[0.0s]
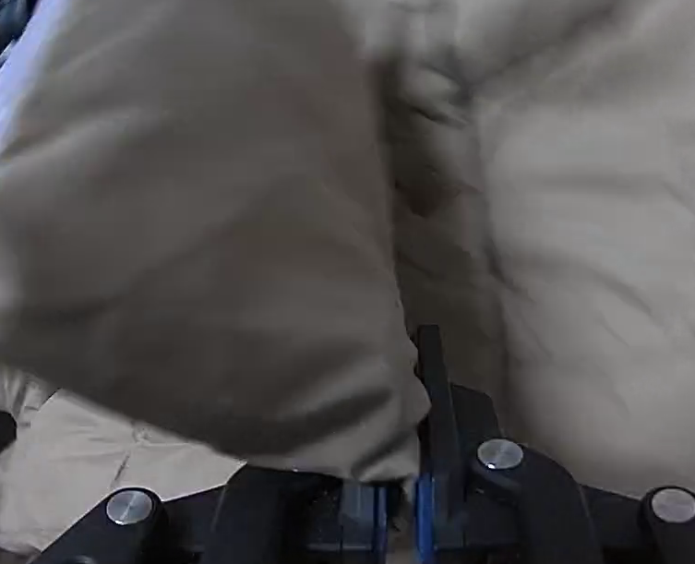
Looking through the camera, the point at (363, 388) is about three inches away.
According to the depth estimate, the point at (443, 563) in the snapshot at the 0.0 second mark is three inches from the camera.
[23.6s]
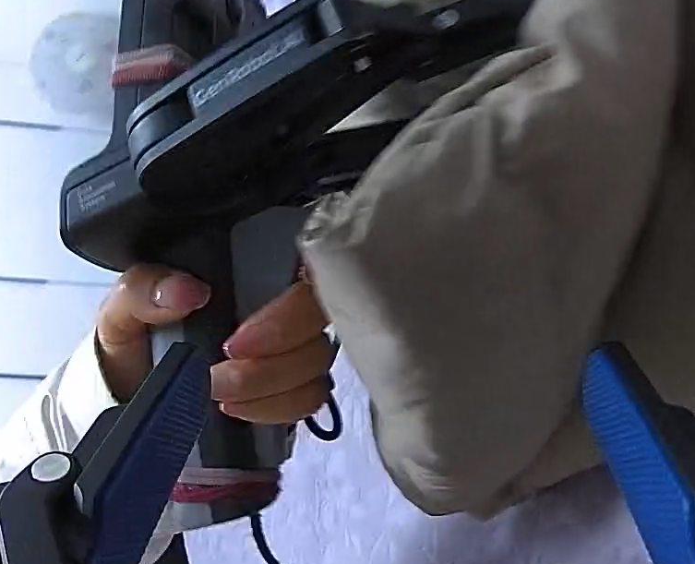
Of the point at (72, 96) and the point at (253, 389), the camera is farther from the point at (72, 96).
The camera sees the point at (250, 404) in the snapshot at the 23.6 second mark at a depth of eight inches.
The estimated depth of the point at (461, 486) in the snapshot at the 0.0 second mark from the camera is three inches.
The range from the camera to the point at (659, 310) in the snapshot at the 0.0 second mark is five inches.
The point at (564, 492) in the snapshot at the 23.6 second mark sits eleven inches from the camera.
